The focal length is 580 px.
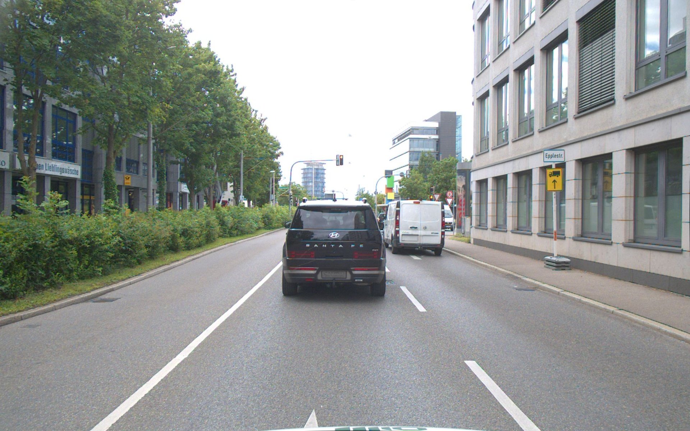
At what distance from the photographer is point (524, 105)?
20.9 metres

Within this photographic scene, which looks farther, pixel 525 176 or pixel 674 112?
pixel 525 176

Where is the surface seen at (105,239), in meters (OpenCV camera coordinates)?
(-5.26, 0.57, 12.47)

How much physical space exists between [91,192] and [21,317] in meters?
36.9

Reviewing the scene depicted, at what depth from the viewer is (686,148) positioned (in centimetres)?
1065

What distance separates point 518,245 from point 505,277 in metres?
6.21

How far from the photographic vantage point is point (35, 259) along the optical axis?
33.0 feet

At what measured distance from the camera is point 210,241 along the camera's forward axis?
80.7 ft

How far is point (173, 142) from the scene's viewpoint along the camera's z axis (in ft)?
136

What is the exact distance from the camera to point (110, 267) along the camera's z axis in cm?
1307

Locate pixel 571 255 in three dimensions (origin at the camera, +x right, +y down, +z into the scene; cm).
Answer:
(603, 114, 1583)

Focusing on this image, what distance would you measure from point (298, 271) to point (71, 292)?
4453 millimetres

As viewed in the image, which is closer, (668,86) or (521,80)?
(668,86)

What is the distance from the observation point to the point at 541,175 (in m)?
18.2

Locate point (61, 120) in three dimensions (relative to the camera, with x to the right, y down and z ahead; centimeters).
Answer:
(-1612, -488, 3232)

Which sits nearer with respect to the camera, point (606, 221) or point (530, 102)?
point (606, 221)

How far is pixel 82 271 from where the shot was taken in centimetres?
1177

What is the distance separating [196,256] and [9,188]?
1318 centimetres

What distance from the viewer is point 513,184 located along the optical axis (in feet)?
69.0

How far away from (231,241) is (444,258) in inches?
444

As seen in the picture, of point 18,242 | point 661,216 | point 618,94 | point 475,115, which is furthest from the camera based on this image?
point 475,115

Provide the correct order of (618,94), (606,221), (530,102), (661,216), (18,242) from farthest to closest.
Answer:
1. (530,102)
2. (606,221)
3. (618,94)
4. (661,216)
5. (18,242)

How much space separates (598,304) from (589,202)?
20.2 ft
